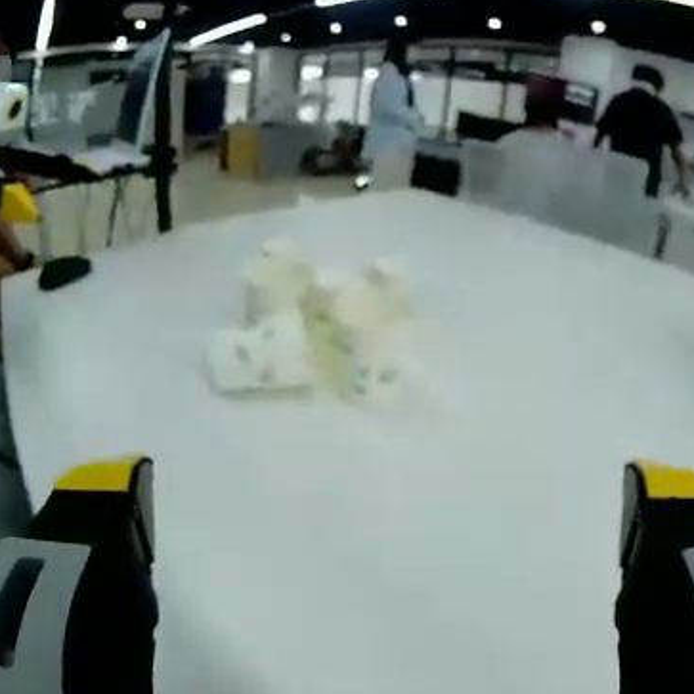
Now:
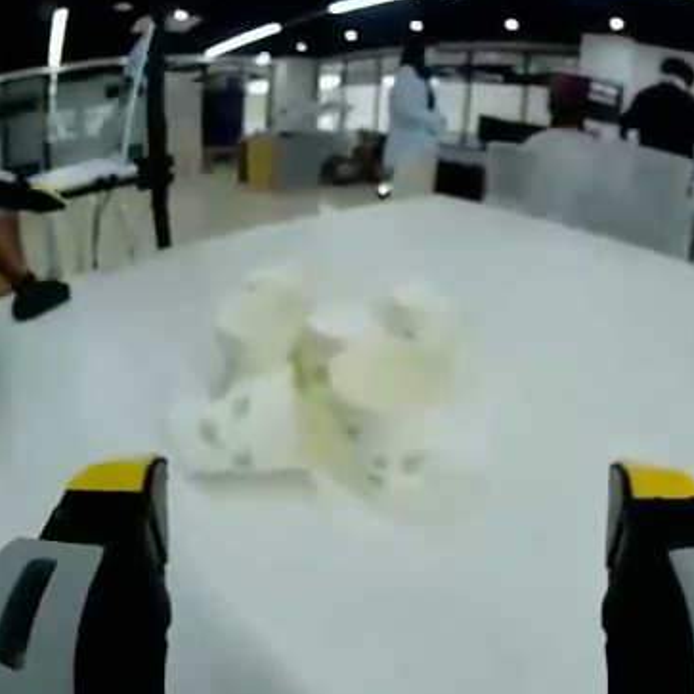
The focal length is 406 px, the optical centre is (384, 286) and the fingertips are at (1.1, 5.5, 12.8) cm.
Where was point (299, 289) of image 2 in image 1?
[302, 260]
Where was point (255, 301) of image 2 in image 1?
[271, 263]
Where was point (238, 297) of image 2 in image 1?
[255, 261]
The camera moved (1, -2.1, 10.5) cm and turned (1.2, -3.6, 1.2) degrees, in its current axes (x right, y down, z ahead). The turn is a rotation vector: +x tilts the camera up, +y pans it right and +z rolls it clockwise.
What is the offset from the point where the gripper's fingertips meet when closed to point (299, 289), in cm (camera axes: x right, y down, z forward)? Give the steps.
Match in image 1: (302, 260)
Lens distortion: small
With the camera's turn undone = (302, 260) rotated by (-1.2, 3.6, -1.2) degrees = (328, 270)
Parallax in x = 328 - 299 = 29 px
Pixels from centre = 328 - 384 = -56 px
Depth = (focal length * move right - pixels from centre * move ahead) / parallax = (406 * 1 - (-56) * 10.5) / 29 = (406 - (-588)) / 29 = 994 / 29 = 34.3 cm
Right of the camera = (x - centre x) * depth / focal length = (299 - 384) * 34.3 / 406 = -7.2 cm
Down from the camera = (y - centre y) * depth / focal length = (289 - 286) * 34.3 / 406 = 0.3 cm
Offset = (right, down, depth) - fingertips = (-7.2, 0.3, 34.3) - (1.1, 5.5, 12.8) = (-8.3, -5.2, 21.5) cm
Between the fingers? no
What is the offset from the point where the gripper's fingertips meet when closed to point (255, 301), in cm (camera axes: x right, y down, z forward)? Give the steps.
Match in image 1: (271, 263)
Lens distortion: small
With the camera's turn undone = (271, 263) rotated by (-1.2, 3.6, -1.2) degrees = (298, 274)
Parallax in x = 298 - 255 = 43 px
Pixels from centre = 298 - 384 = -86 px
Depth = (focal length * move right - pixels from centre * move ahead) / parallax = (406 * 1 - (-86) * 10.5) / 43 = (406 - (-903)) / 43 = 1309 / 43 = 30.4 cm
Right of the camera ≈ -10.1 cm
Down from the camera ≈ 1.1 cm
Offset = (right, down, depth) - fingertips = (-10.1, 1.1, 30.4) - (1.1, 5.5, 12.8) = (-11.2, -4.4, 17.6) cm
Between the fingers? no
